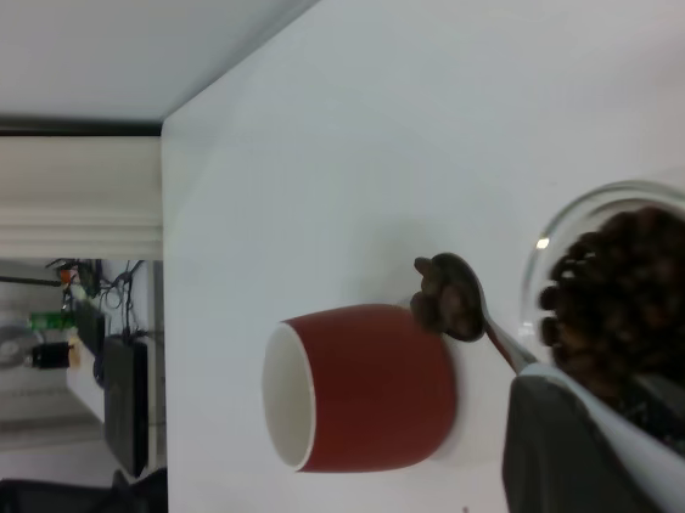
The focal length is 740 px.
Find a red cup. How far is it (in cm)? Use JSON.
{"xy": [359, 384], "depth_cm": 37.6}
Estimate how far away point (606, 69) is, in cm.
31.0
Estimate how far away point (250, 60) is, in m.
0.69
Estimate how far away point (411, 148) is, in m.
0.45
